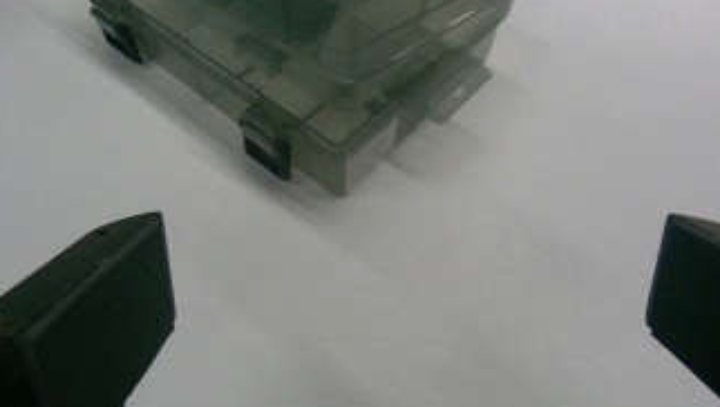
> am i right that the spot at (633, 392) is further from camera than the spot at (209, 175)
no
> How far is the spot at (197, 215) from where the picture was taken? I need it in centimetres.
21.9
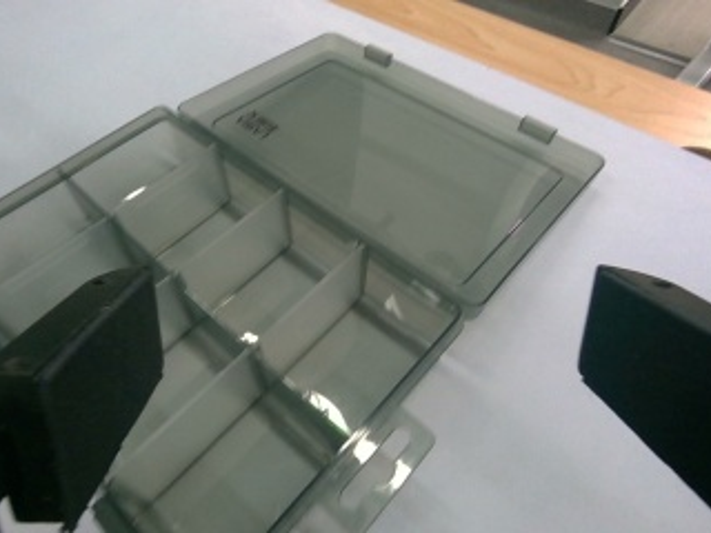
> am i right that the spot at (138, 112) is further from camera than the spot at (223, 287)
yes
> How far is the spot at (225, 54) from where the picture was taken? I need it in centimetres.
35.4
